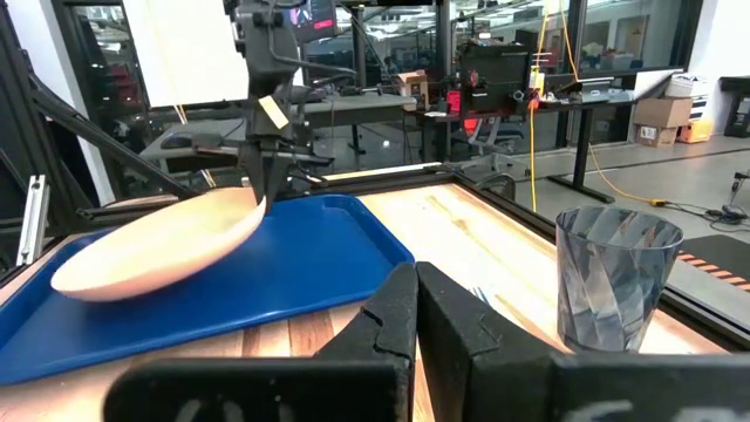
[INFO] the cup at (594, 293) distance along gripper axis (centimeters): 17
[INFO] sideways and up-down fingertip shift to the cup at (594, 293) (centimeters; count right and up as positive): [16, -11]
